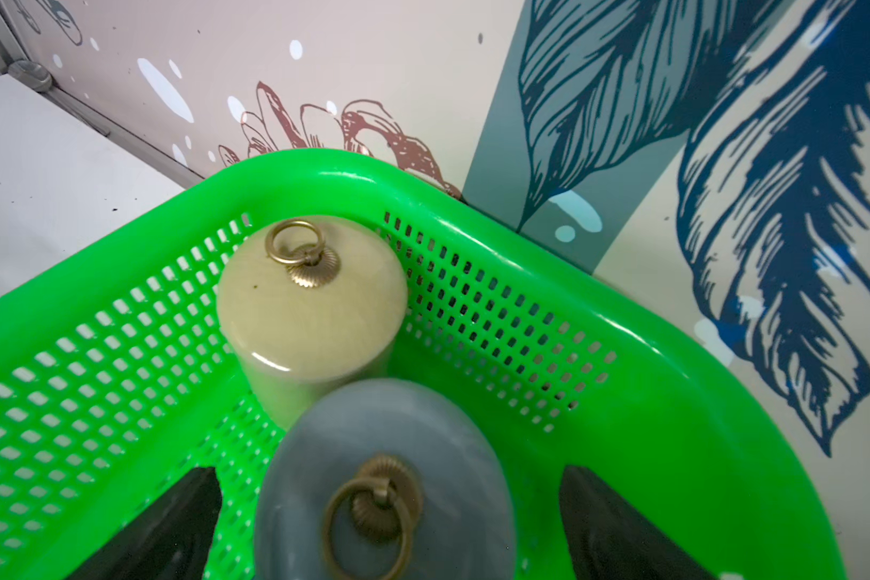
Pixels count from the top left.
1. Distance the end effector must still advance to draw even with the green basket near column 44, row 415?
4.4 cm
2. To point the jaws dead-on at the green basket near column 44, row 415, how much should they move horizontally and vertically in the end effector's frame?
14.0 cm to the left, then 2.3 cm down
